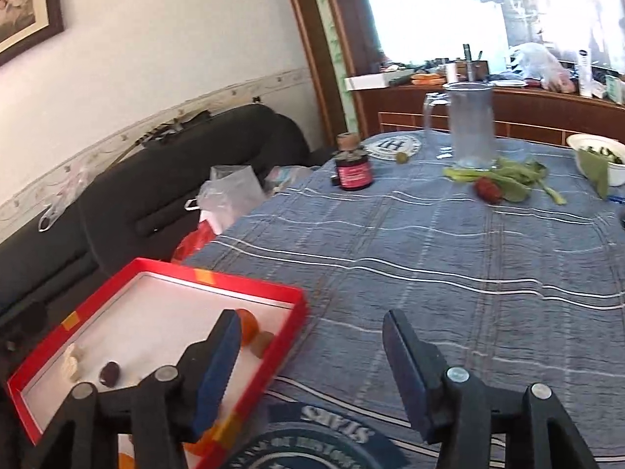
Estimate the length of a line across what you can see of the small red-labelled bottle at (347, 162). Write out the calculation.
Physical span ≈ 5.4 cm
Edges: (335, 165), (368, 158)
Span in the image = √((368 - 335)² + (165 - 158)²) = 34 px
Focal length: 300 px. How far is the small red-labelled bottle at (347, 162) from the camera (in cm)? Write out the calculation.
Distance = focal length × physical span / span in the image = 300 × 5.4 / 34 = 47.6 cm
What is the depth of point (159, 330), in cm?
28.0
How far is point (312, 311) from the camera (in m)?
0.28
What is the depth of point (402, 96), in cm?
103.8
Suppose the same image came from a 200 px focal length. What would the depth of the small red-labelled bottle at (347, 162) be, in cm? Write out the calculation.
Distance = focal length × physical span / span in the image = 200 × 5.4 / 34 = 31.8 cm
